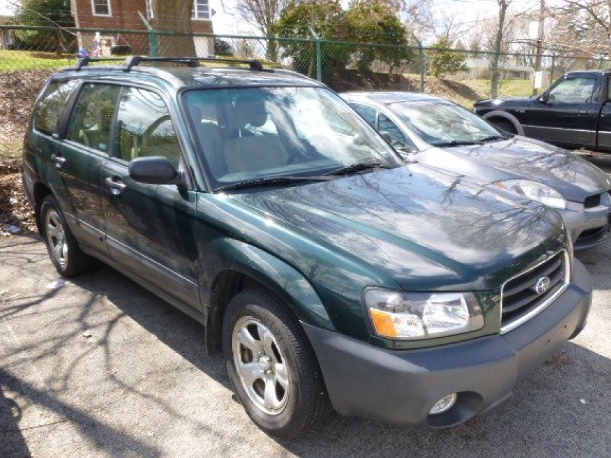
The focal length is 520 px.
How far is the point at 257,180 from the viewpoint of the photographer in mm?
2978

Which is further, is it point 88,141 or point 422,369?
point 88,141

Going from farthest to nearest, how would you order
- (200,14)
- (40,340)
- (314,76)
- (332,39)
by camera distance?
(200,14) > (332,39) > (314,76) > (40,340)

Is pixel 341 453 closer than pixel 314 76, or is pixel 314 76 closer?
pixel 341 453

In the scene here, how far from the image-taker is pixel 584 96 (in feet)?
29.7

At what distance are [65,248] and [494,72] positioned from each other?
15.0m

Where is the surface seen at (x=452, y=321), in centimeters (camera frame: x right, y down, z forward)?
(62, 39, 219)

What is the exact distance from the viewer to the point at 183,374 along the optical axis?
3.32 metres

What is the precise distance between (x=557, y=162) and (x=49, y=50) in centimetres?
1221

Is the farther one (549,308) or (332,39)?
(332,39)

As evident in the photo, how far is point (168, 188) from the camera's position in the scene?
3083 mm

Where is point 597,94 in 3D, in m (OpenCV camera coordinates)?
(4.96, -2.28, 8.88)

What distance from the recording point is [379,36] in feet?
60.9

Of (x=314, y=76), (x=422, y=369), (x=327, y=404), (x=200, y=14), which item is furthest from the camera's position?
(x=200, y=14)

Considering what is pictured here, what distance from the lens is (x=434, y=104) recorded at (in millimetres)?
6427

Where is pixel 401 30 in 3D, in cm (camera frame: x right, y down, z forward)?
(346, -718, 1905)

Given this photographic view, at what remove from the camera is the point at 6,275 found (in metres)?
4.91

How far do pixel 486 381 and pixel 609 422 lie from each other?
3.71 ft

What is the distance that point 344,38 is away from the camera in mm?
18193

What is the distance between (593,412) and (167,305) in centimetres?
308

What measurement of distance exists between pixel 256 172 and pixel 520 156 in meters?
3.45

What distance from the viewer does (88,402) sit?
10.0ft

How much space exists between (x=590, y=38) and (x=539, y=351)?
19.1 metres
